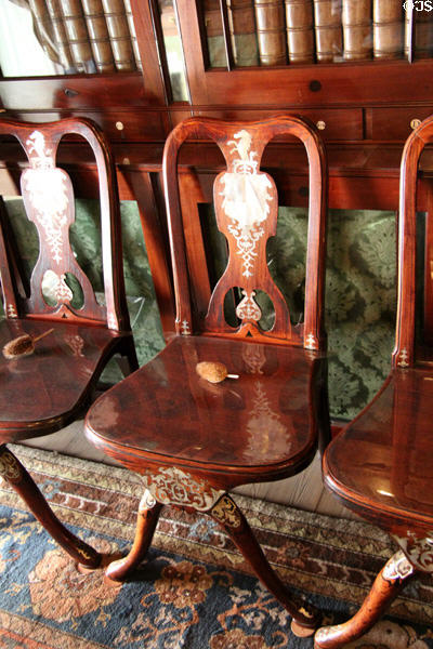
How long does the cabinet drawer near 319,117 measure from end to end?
approx. 0.41 m
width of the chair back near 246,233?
approx. 0.39 m
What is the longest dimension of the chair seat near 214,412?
approx. 0.54 m
